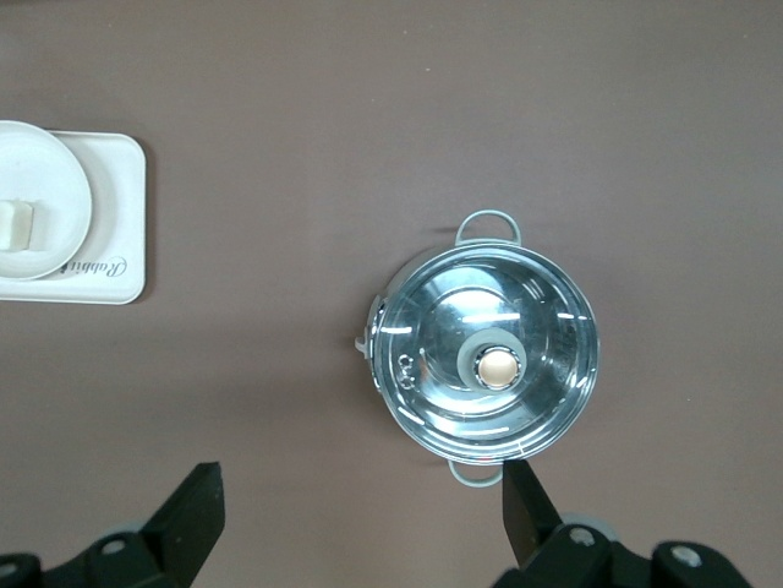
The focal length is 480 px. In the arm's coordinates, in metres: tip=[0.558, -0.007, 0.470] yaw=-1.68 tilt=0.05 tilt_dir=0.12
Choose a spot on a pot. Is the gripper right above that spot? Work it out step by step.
Pot: pixel (480, 342)
Spot straight below the gripper: (385, 330)
Offset right in the image ~ 0.094 m
Offset up in the image ~ -0.007 m
Image right, in the arm's axes = (cos(yaw), sin(yaw)) = (cos(-1.68), sin(-1.68)) = (-0.109, -0.994)
Image up, in the arm's axes = (-sin(yaw), cos(yaw)) = (0.994, -0.109)
Move = offset right * image right + offset up * image up = 0.094 * (-0.109, -0.994) + (-0.007) * (0.994, -0.109) = (-0.017, -0.093) m
New position = tip + move = (0.558, -0.007) + (-0.017, -0.093) = (0.541, -0.100) m
Length of the move = sqrt((-0.017)**2 + (-0.093)**2) = 0.095 m
Lined up (within 0.02 m)? 0.095 >= 0.02, so no
